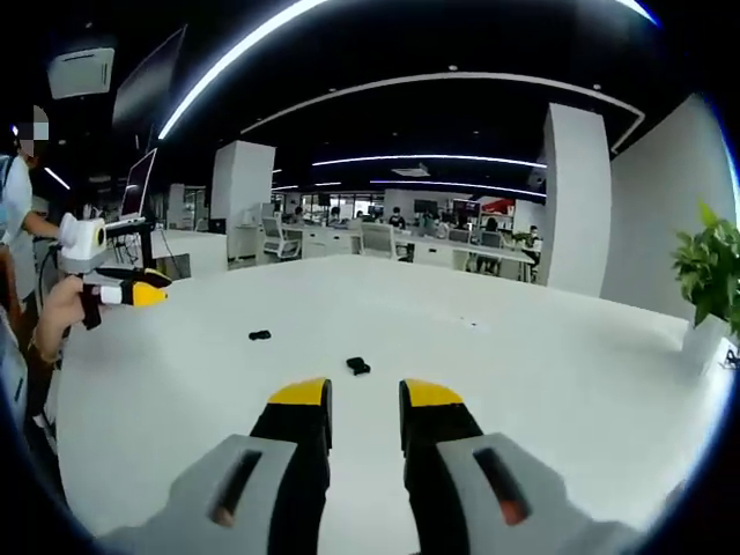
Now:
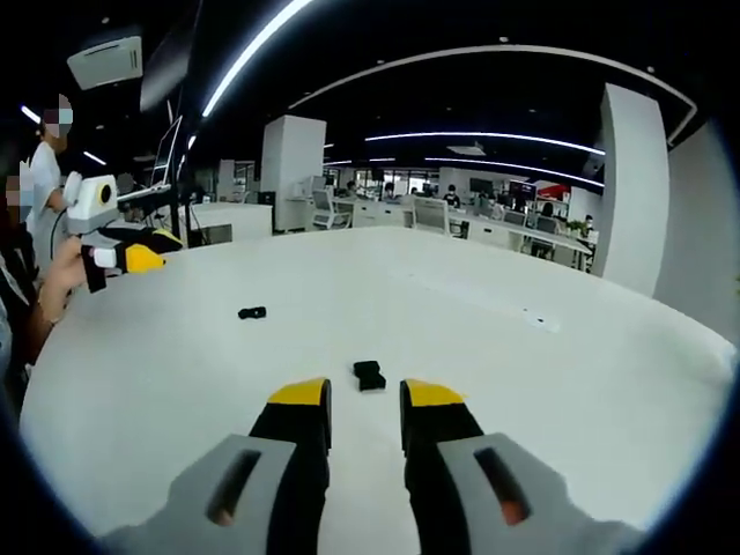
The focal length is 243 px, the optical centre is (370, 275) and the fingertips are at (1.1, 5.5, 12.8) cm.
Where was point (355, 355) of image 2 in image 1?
[345, 355]
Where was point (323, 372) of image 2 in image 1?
[323, 373]
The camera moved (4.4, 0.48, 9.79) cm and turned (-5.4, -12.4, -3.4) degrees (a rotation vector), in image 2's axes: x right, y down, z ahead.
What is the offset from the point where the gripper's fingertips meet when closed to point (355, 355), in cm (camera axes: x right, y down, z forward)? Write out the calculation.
Match in image 1: (345, 355)
Lens distortion: small
Without the rotation = (345, 355) rotated by (5.4, 12.4, 3.4) degrees = (394, 330)
Disparity in x = 394 − 355 = 39 px
Pixels from centre = 394 − 370 = 24 px
Depth = (focal length × move right − pixels from centre × move ahead) / disparity = (243 × 4.4 − 24 × 9.79) / 39 = (1069.2 − 234.96) / 39 = 834.24 / 39 = 21.4 cm
Right of the camera ≈ -1.4 cm
Down from the camera ≈ 7.4 cm
Offset = (right, down, depth) − fingertips = (-1.4, 7.4, 21.4) − (1.1, 5.5, 12.8) = (-2.5, 1.9, 8.6) cm
Between the fingers? no
